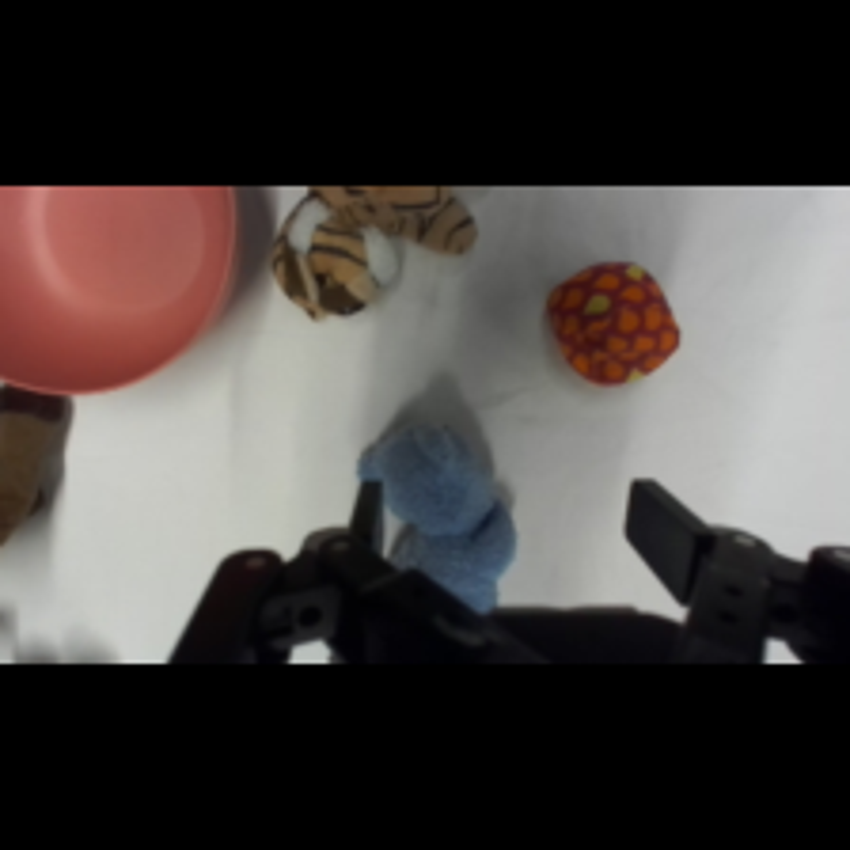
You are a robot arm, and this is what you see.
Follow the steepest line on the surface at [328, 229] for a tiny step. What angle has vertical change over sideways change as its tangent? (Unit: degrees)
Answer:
22
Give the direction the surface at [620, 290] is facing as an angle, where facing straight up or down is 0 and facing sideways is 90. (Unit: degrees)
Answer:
28
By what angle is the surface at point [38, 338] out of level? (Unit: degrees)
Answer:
57
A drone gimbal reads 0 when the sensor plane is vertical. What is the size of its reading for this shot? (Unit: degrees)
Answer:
78
